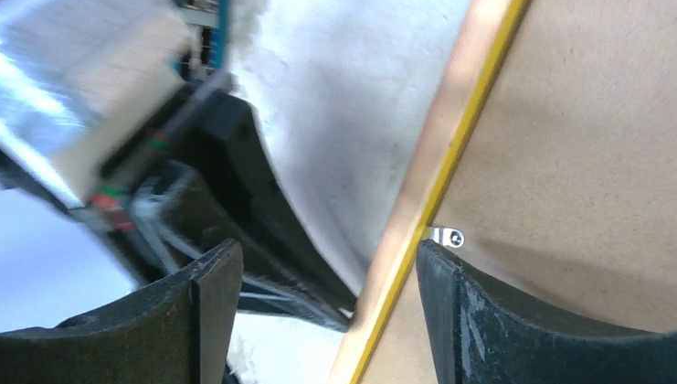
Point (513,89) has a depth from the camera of 147 mm.
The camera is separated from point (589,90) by 129 mm.
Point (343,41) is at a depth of 215 mm.
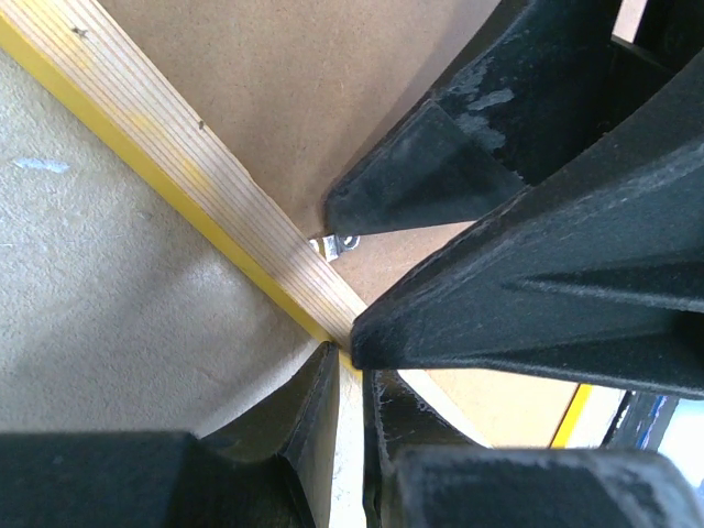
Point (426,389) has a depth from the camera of 184 mm.
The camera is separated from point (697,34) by 99 mm.
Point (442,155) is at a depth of 131 mm.
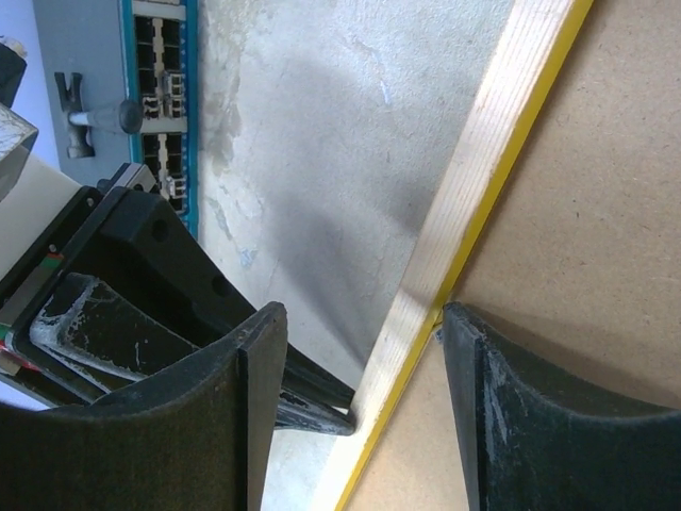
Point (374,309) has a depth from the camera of 202 mm.
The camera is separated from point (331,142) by 202 mm.
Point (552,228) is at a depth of 125 mm.
